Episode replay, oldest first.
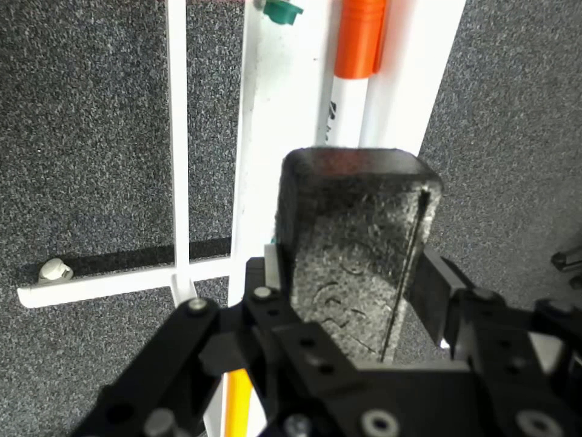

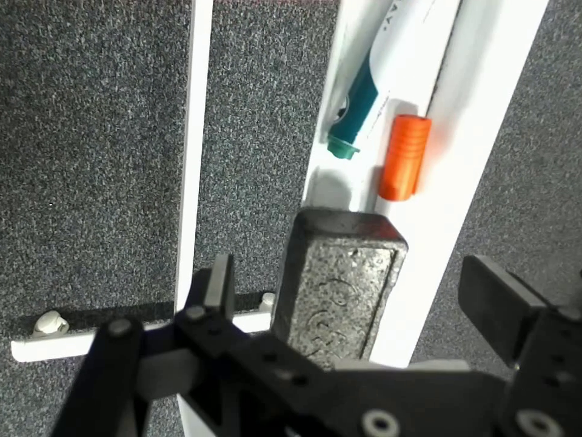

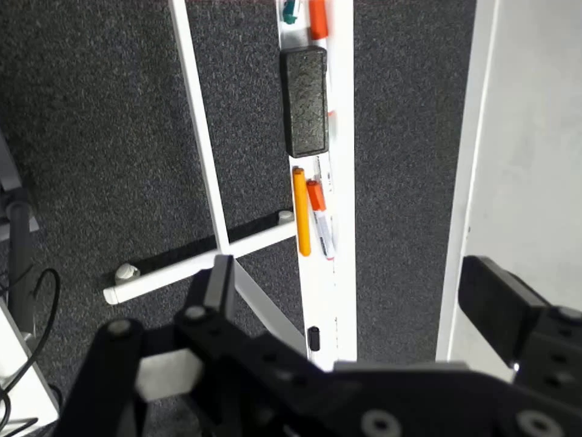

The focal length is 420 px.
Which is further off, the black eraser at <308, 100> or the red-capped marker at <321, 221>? The red-capped marker is more distant.
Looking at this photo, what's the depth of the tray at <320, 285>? Roughly 0.679 meters from the viewpoint.
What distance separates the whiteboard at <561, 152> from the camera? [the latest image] It's 0.321 meters away.
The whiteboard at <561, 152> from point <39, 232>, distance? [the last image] They're about 1.244 meters apart.
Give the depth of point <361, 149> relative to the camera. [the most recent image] Approximately 1.664 meters.
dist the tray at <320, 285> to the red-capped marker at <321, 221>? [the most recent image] The distance is about 0.125 meters.
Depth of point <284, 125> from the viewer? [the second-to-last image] 1.054 meters from the camera.
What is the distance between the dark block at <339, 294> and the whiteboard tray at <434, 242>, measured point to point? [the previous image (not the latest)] Just about 0.069 meters.
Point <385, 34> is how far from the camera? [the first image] I'd say 0.188 meters.
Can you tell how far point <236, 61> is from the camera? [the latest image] It's roughly 1.266 meters from the lens.
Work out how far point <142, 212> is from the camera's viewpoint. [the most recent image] About 1.286 meters from the camera.
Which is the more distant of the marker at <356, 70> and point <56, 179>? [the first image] Point <56, 179> is deeper.
